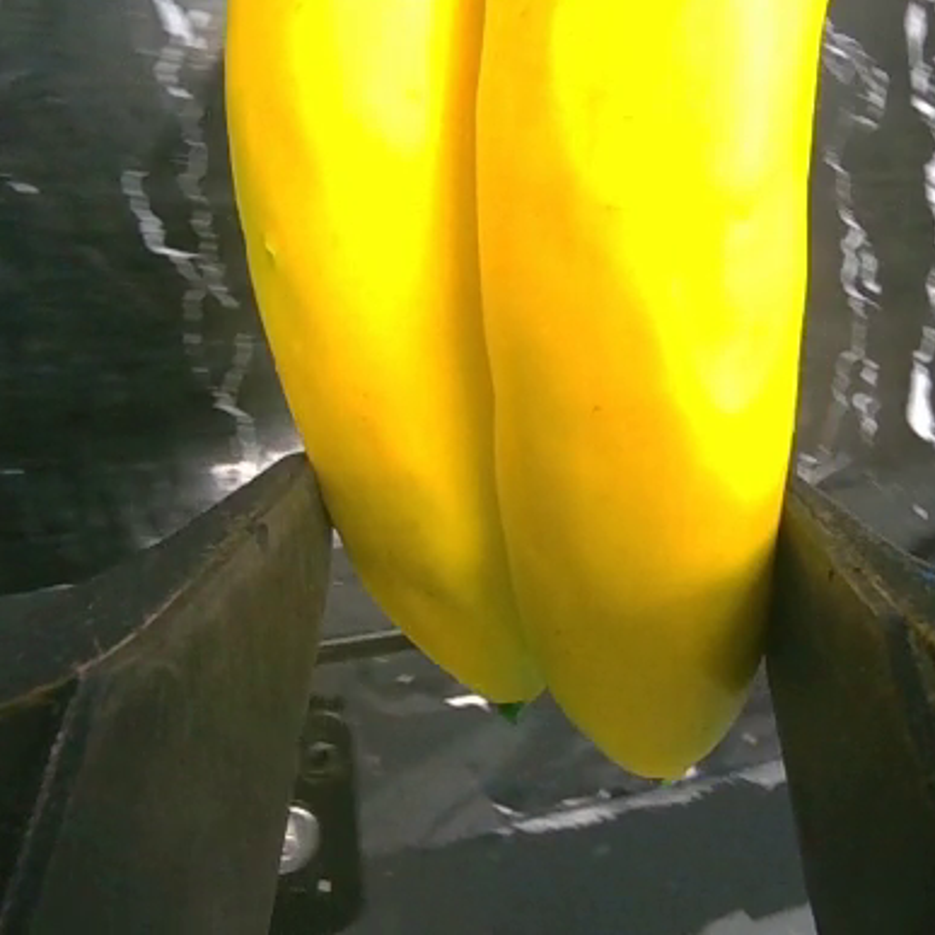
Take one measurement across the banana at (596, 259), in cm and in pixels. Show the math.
Physical size ~ 3.4 cm
Edges: (481, 247), (803, 282)
Apparent size = sqrt((803 - 481)**2 + (282 - 247)**2) = 324 px
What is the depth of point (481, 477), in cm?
12.3
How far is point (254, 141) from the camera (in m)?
0.114
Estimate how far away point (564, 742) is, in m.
0.333
